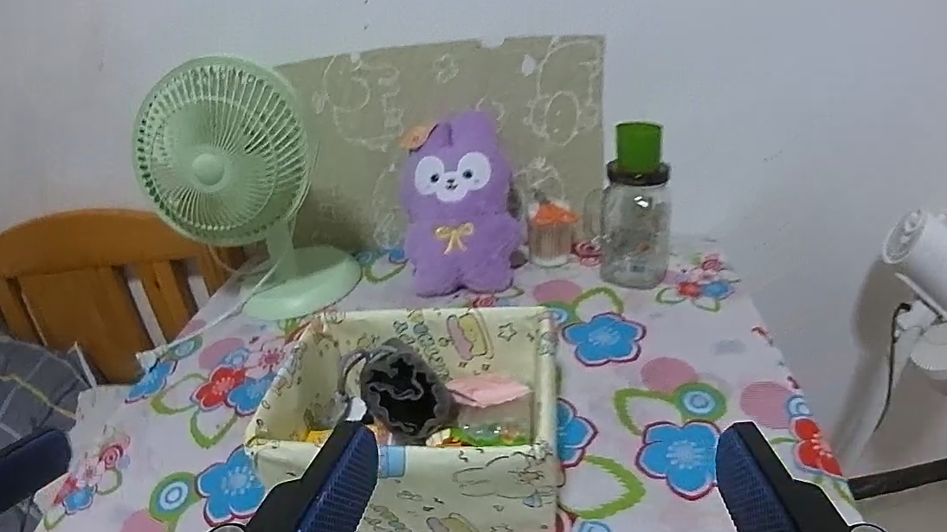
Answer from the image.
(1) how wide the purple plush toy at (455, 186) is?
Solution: 124 mm
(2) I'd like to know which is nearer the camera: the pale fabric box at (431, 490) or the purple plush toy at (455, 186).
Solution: the pale fabric box
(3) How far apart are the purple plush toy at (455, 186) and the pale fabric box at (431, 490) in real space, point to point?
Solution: 395 mm
